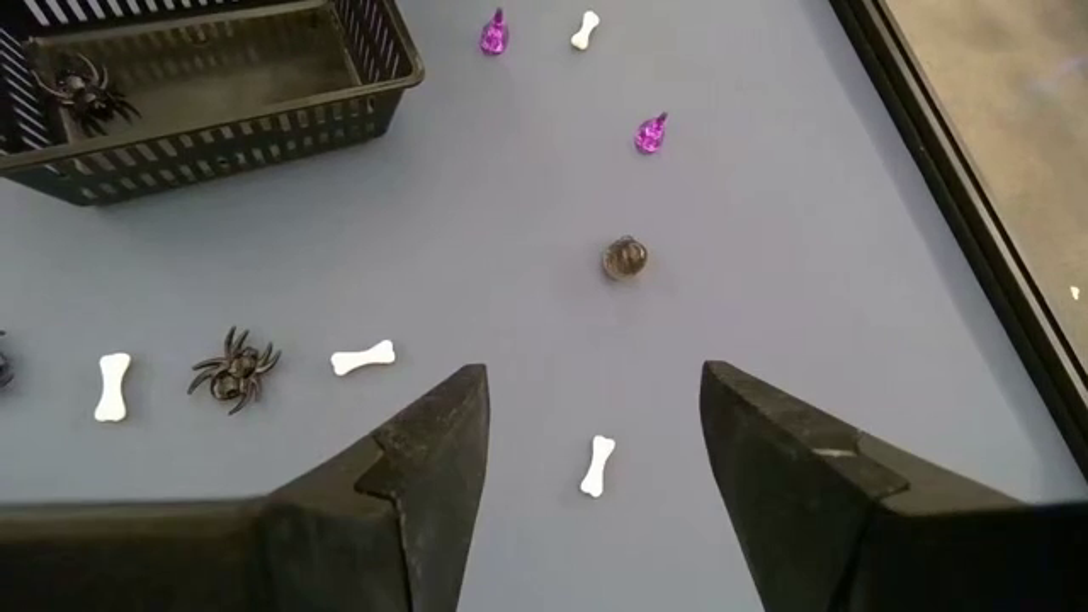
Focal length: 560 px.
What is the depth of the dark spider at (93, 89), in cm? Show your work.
Real span ≈ 2.1 cm
Edge pixels: (69, 108), (110, 77)
Span in pixels = √((110 − 69)² + (108 − 77)²) = 51 px
Distance = focal length × real span / span in pixels = 560 × 2.1 / 51 = 23.1 cm
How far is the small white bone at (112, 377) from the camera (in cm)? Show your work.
Real span ≈ 2.5 cm
Edge pixels: (109, 420), (115, 354)
Span in pixels = √((115 − 109)² + (420 − 354)²) = 66 px
Distance = focal length × real span / span in pixels = 560 × 2.5 / 66 = 21.2 cm
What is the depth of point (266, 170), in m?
0.247
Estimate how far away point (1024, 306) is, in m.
0.320
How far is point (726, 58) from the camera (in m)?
0.340
